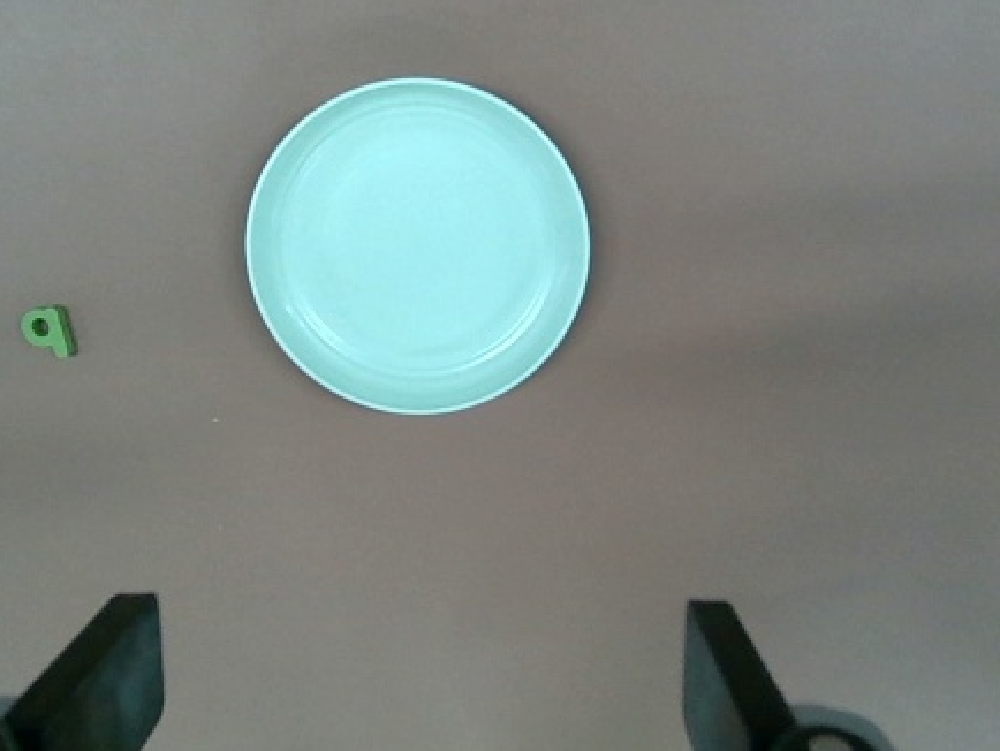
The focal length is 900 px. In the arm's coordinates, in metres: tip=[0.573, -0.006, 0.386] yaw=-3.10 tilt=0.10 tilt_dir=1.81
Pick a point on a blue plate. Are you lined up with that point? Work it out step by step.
Blue plate: at (420, 240)
Where the gripper would land: (451, 257)
Gap right in the picture ≈ -0.019 m
Gap up in the picture ≈ 0.011 m
Picture right, in the arm's axes = (cos(yaw), sin(yaw)) = (cos(-3.10), sin(-3.10)) = (-0.999, -0.042)
Picture up, in the arm's axes = (-sin(yaw), cos(yaw)) = (0.042, -0.999)
Move = gap right × picture right + gap up × picture up = -0.019 × (-0.999, -0.042) + 0.011 × (0.042, -0.999) = (0.019, -0.010) m
Goal = tip + move = (0.573, -0.006) + (0.019, -0.010) = (0.592, -0.016) m
Distance to move = √(0.019² + (-0.010)²) = 0.021 m
Lined up (within 0.02 m)? 0.021 ≥ 0.02, so no
